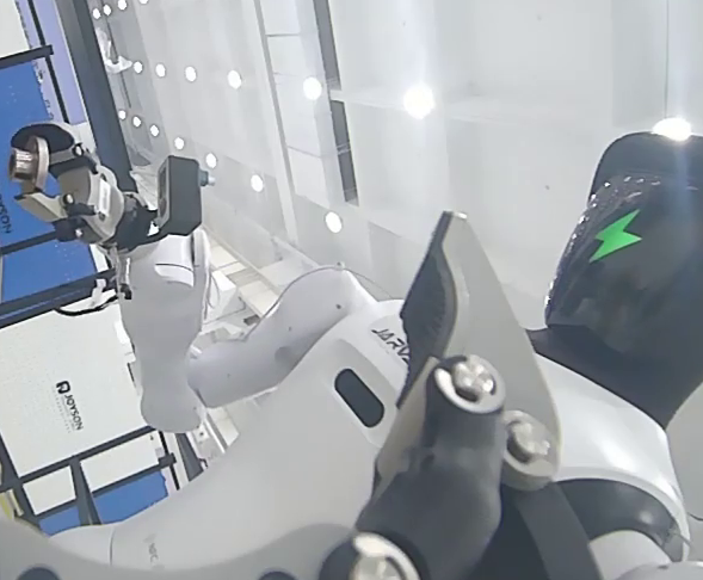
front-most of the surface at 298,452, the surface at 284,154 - The surface at 298,452
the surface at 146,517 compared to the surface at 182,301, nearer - The surface at 146,517
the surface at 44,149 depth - 428 mm
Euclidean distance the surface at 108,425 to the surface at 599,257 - 3554 mm
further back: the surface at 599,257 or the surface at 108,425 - The surface at 108,425
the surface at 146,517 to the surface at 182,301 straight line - 233 mm
